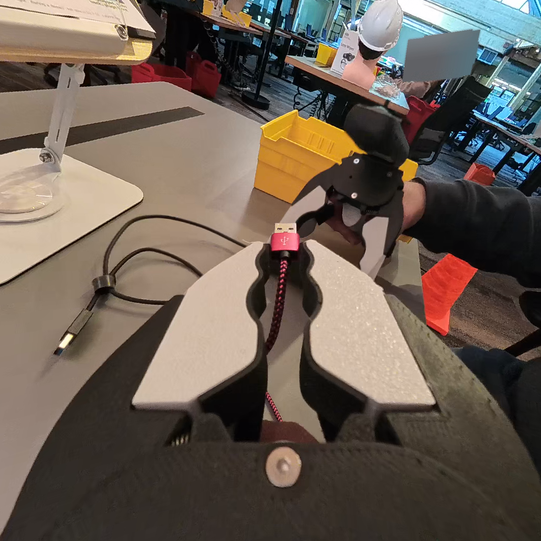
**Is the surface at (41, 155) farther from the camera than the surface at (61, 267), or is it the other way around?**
surface at (41, 155)

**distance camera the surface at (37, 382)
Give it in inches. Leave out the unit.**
8.3

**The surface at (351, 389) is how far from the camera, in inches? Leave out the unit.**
2.5

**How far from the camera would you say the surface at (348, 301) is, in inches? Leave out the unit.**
3.5

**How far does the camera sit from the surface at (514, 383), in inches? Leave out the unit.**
12.1

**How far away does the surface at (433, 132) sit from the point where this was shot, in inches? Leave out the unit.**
88.3

